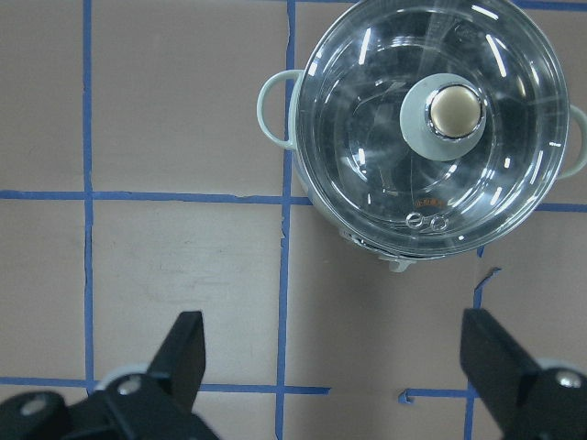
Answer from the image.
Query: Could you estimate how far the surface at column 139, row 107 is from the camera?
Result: 50.9 cm.
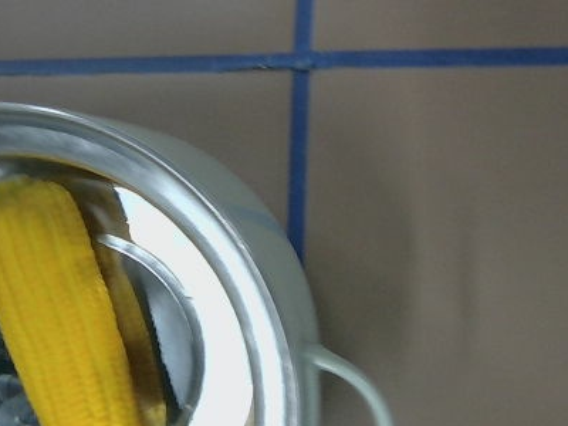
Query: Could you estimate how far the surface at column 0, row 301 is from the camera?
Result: 29.5 cm.
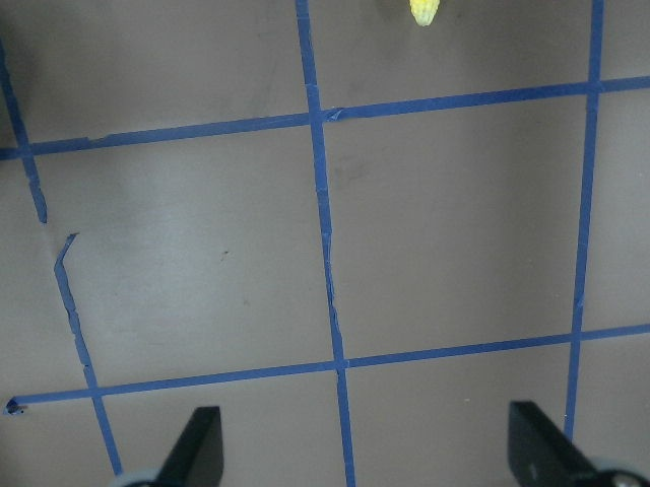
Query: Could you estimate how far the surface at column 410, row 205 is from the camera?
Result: 42.6 cm.
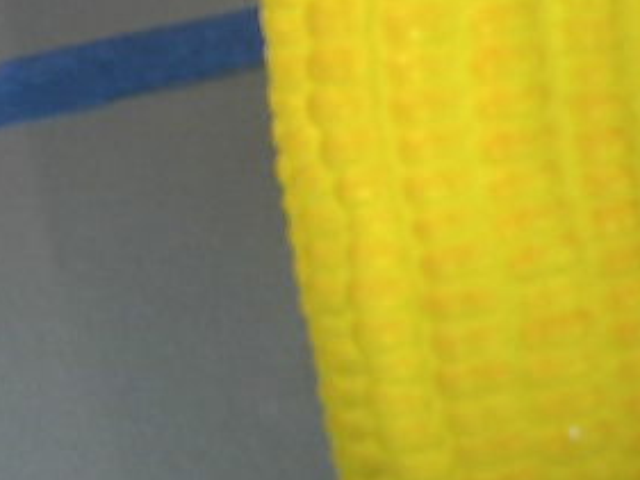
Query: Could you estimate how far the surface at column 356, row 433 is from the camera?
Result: 10.8 cm.
